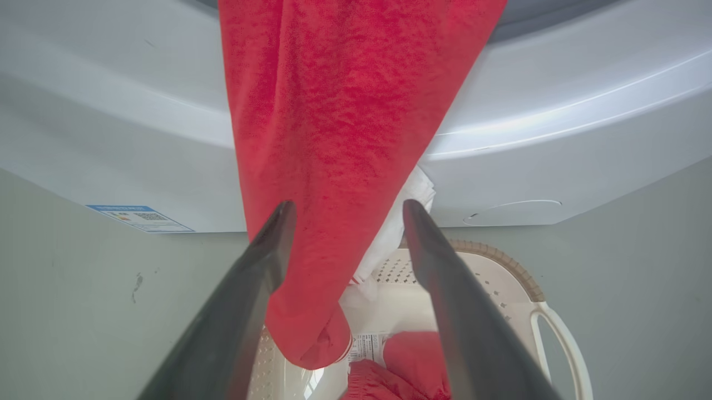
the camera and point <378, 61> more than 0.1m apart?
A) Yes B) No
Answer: A
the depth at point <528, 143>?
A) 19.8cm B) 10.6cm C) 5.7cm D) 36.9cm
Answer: A
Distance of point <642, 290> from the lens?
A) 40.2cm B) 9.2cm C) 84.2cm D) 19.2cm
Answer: A
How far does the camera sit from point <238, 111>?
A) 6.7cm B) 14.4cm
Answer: B
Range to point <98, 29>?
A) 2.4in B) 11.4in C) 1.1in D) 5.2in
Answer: D
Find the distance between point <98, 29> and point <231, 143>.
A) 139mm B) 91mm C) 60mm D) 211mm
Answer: B
